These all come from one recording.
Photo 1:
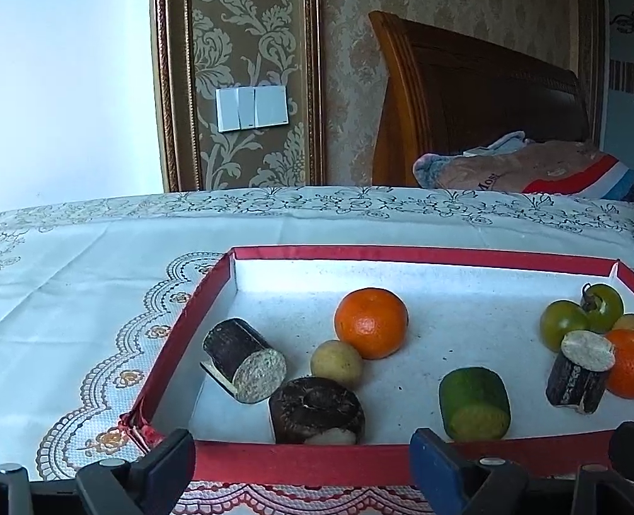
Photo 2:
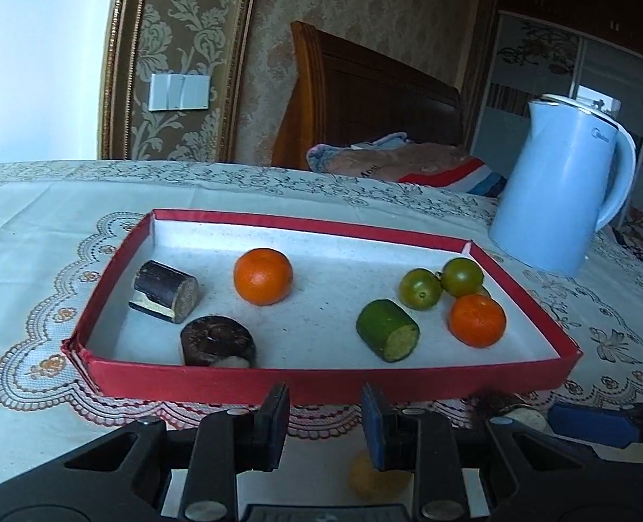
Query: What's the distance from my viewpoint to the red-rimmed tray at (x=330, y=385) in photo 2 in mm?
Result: about 198 mm
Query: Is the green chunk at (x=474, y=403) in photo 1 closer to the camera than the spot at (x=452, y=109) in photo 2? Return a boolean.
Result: true
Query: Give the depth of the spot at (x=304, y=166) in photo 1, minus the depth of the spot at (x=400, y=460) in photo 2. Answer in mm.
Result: 1003 mm
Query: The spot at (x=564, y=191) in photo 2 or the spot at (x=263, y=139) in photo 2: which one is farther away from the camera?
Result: the spot at (x=263, y=139) in photo 2
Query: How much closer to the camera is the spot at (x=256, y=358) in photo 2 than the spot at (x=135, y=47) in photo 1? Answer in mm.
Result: 530 mm
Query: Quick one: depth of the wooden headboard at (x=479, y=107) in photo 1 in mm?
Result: about 1442 mm
